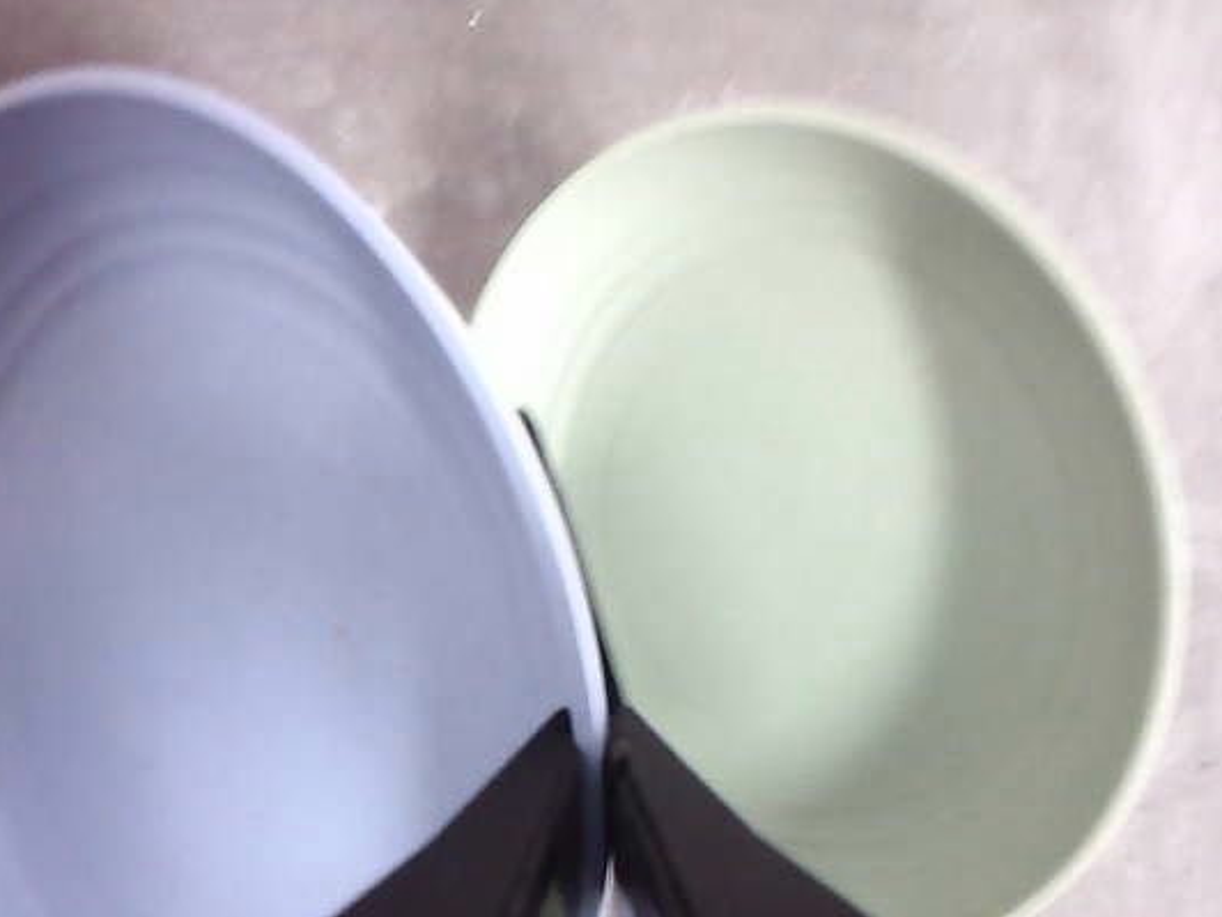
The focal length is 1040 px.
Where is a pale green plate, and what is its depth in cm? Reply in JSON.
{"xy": [834, 403], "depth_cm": 24.7}
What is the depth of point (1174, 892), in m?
0.46
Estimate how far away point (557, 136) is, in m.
0.38
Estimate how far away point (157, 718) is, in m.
0.18
